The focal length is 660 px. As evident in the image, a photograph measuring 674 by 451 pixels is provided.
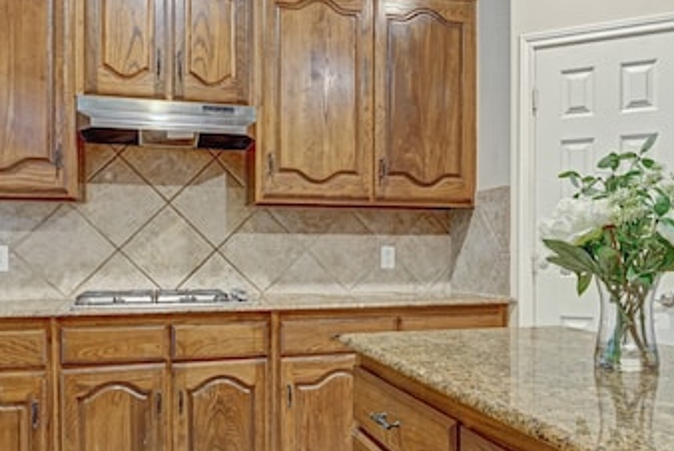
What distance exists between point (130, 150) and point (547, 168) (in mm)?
1935

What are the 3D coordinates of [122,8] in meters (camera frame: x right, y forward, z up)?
(-0.90, 2.86, 0.91)

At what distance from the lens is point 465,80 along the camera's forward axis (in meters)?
3.33

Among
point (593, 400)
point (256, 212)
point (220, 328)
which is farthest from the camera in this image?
point (256, 212)

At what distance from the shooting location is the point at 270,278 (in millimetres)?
3334

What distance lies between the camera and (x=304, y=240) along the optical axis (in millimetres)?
3388

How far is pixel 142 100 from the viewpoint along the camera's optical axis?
2818mm

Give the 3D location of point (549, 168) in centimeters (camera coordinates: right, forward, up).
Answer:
(96, 296, 25)

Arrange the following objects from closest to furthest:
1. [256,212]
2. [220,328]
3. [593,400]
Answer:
[593,400]
[220,328]
[256,212]

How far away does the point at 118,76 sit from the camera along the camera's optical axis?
2850 millimetres

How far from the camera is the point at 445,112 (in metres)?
3.30

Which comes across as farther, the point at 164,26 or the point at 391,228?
the point at 391,228

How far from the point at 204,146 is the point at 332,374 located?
3.95 ft

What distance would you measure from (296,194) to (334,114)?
420 millimetres

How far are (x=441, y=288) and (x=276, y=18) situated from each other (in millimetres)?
1618

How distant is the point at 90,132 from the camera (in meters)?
2.84

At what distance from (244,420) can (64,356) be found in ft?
2.45

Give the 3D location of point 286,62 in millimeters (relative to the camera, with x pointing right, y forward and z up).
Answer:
(-230, 3064, 738)

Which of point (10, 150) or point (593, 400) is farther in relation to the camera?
point (10, 150)

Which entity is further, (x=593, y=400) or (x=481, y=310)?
(x=481, y=310)

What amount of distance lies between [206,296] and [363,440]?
1.74 metres

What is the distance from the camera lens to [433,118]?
10.8ft

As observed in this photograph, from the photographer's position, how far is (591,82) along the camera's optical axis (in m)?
2.88
